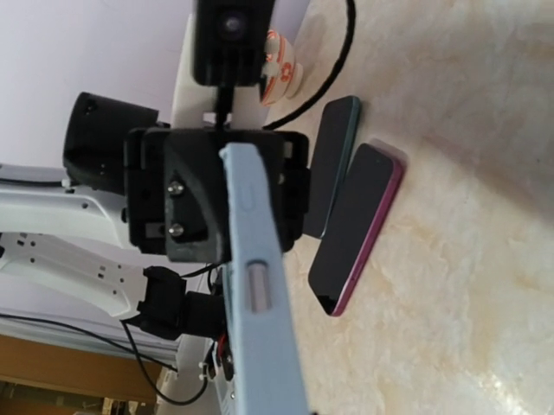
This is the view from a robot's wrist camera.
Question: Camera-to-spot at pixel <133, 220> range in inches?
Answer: 9.2 in

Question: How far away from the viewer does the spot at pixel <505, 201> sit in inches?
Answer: 9.4 in

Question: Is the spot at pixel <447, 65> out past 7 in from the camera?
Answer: yes

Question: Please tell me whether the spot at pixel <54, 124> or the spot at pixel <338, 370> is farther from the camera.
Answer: the spot at pixel <54, 124>

